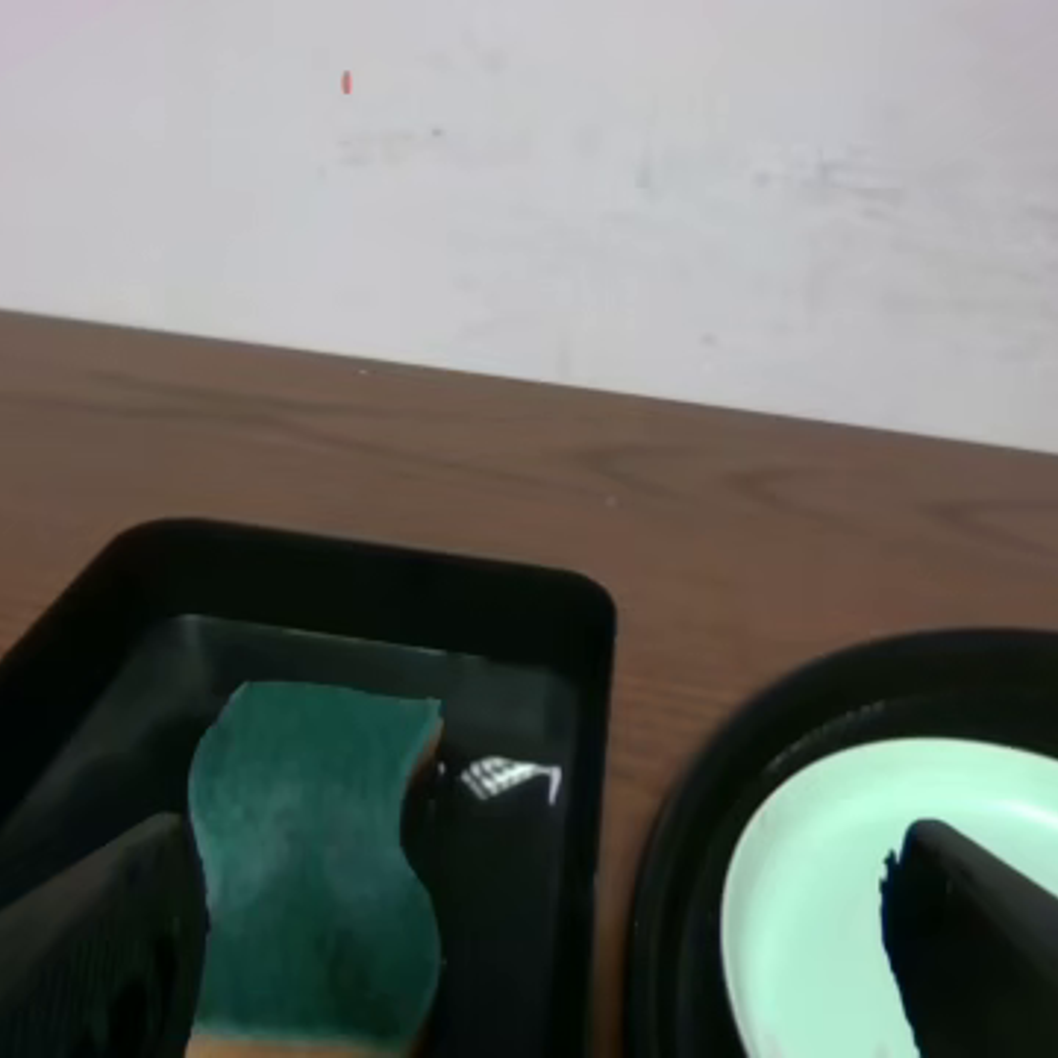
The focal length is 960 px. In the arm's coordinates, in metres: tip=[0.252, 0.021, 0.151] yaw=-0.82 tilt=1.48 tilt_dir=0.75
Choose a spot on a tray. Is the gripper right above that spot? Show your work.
Tray: pixel (210, 603)
Going straight down, the gripper lands: below the picture
Offset right in the picture ≈ -0.120 m
Offset up in the picture ≈ 0.244 m
Picture right, in the arm's axes = (cos(yaw), sin(yaw)) = (cos(-0.82), sin(-0.82)) = (0.682, -0.731)
Picture up, in the arm's axes = (-sin(yaw), cos(yaw)) = (0.731, 0.682)
Move = offset right * picture right + offset up * picture up = -0.120 * (0.682, -0.731) + 0.244 * (0.731, 0.682) = (0.097, 0.254) m
Target = tip + move = (0.252, 0.021) + (0.097, 0.254) = (0.349, 0.275) m
Length of the move = sqrt(0.097^2 + 0.254^2) = 0.272 m
Lined up (within 0.02 m)? 0.272 >= 0.02, so no
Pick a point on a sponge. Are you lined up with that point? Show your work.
Sponge: pixel (321, 965)
Going straight down, the gripper lands: below the picture
Offset right in the picture ≈ -0.041 m
Offset up in the picture ≈ 0.076 m
Picture right, in the arm's axes = (cos(yaw), sin(yaw)) = (cos(-0.82), sin(-0.82)) = (0.682, -0.731)
Picture up, in the arm's axes = (-sin(yaw), cos(yaw)) = (0.731, 0.682)
Move = offset right * picture right + offset up * picture up = -0.041 * (0.682, -0.731) + 0.076 * (0.731, 0.682) = (0.028, 0.082) m
Target = tip + move = (0.252, 0.021) + (0.028, 0.082) = (0.280, 0.103) m
Length of the move = sqrt(0.028^2 + 0.082^2) = 0.087 m
Lined up (within 0.02 m)? 0.087 >= 0.02, so no
